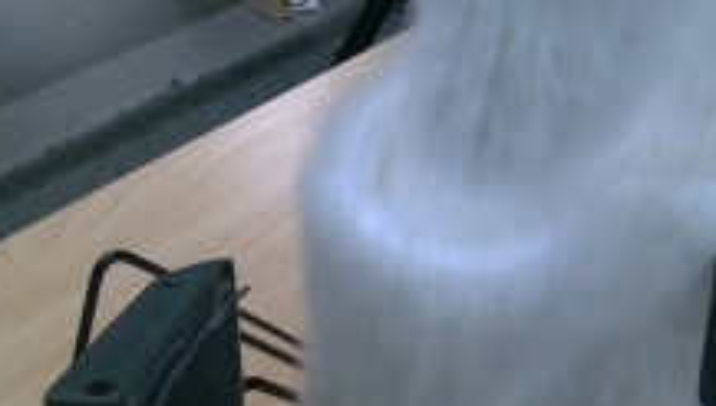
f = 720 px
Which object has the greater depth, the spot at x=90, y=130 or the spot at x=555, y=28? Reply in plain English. Looks like the spot at x=90, y=130.
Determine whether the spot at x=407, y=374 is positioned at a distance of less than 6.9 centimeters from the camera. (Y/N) N
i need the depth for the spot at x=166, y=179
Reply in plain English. 48.5 centimeters, roughly.
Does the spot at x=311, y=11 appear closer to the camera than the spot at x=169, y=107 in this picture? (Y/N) N
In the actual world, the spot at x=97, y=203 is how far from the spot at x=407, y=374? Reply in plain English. 38.5 centimeters or so.
